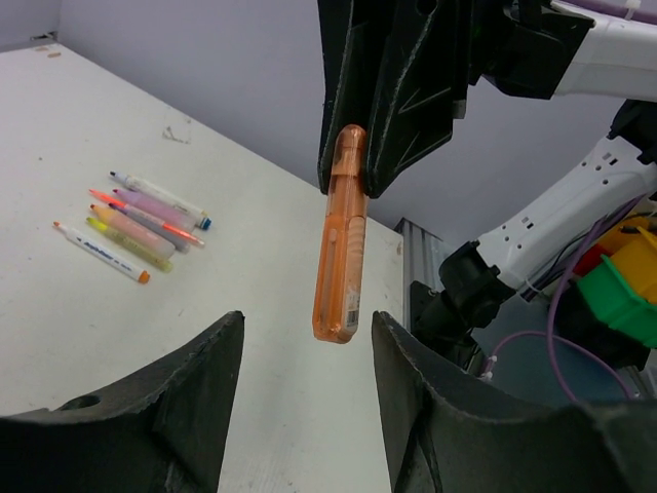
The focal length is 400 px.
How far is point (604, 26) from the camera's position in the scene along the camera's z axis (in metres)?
0.277

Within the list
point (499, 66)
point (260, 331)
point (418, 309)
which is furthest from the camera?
point (418, 309)

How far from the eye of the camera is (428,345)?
55.4 centimetres

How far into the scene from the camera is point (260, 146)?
2.580ft

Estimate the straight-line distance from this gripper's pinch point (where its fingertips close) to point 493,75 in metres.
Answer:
0.217

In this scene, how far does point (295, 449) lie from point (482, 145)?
1.967ft

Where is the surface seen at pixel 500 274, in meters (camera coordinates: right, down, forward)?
(0.197, 0.030, 0.474)

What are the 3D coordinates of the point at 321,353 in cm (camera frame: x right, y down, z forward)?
(-1.5, 12.2, 47.1)

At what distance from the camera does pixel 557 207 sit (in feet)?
1.462

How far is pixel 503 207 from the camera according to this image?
2.574 ft

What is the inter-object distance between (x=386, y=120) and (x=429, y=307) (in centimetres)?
44.6

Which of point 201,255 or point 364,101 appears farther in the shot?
point 201,255

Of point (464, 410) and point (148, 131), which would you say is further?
point (148, 131)

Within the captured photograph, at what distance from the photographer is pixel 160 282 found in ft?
1.414

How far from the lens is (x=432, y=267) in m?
0.741

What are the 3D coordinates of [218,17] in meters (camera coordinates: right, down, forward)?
(-0.198, -0.394, 0.674)

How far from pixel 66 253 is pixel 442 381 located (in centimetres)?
43.4

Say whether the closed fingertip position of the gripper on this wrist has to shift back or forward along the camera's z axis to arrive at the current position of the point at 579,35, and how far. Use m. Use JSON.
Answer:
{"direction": "forward", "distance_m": 0.124}

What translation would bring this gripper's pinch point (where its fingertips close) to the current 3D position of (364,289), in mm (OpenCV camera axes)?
(53, 35, 455)

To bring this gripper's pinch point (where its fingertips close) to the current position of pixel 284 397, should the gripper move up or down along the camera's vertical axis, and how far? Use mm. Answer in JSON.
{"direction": "down", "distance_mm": 126}

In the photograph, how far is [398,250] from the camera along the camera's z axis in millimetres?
738

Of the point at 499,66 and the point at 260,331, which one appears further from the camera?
the point at 260,331

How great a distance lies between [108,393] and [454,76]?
188mm

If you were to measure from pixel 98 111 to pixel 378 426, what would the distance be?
590 millimetres

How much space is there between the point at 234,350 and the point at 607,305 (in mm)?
803

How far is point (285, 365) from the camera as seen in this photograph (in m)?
0.435

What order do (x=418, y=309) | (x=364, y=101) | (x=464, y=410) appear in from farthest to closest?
(x=418, y=309) → (x=364, y=101) → (x=464, y=410)
